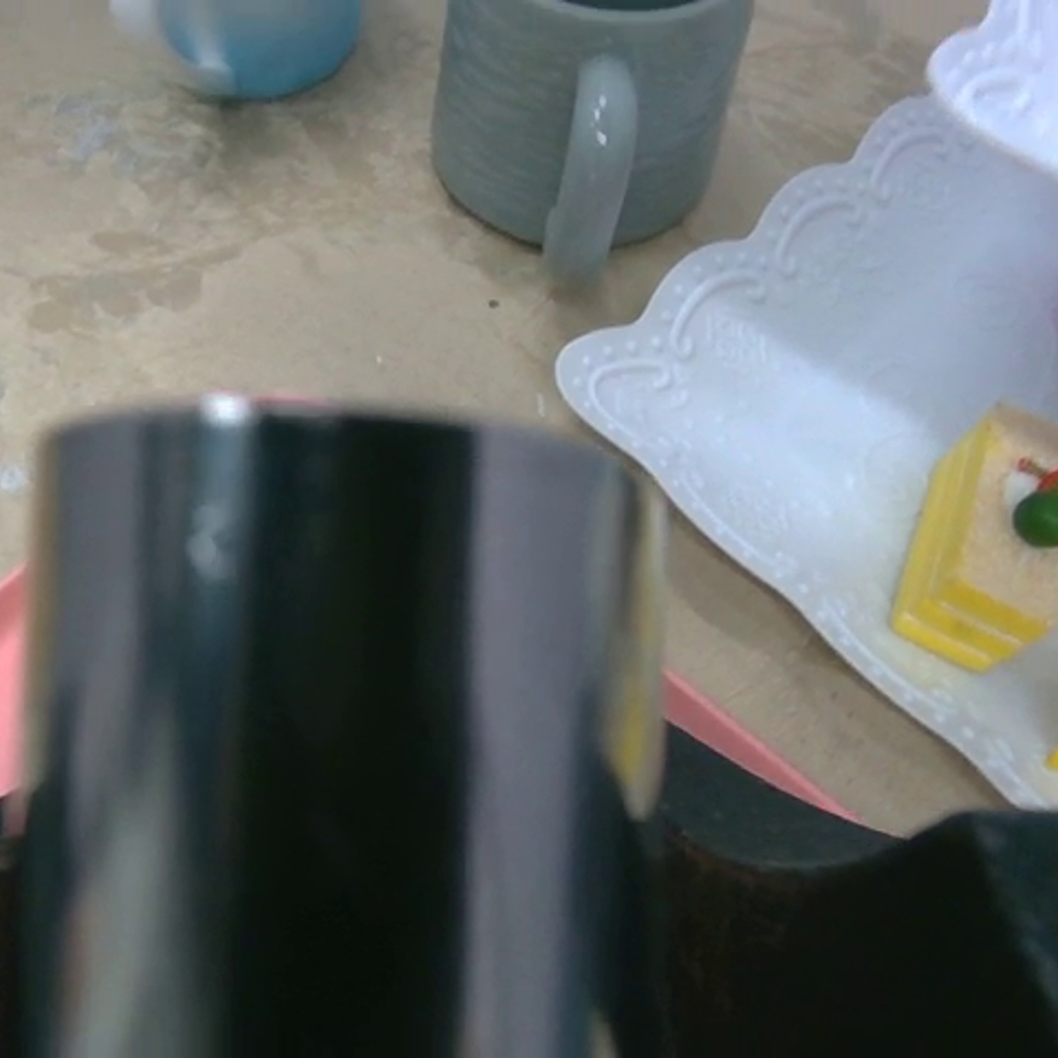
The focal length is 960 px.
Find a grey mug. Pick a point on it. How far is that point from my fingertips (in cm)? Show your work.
Where the fingertips would meet: at (402, 643), depth ≈ 15.0 cm
Grey mug: at (585, 82), depth ≈ 26.3 cm
Ahead = object depth − fingertip depth = 26.3 − 15.0 = 11.3 cm
Right of the fingertips ≈ 4.9 cm
Down from the fingertips ≈ -14.3 cm
Total distance = √(ahead² + right² + down²) = √(11.3² + 4.9² + (-14.3)²) = 18.9 cm
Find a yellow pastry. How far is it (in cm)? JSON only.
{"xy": [981, 594], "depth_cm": 23.5}
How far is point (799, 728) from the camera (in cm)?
25.7
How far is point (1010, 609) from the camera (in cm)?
23.3
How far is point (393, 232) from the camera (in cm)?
33.5
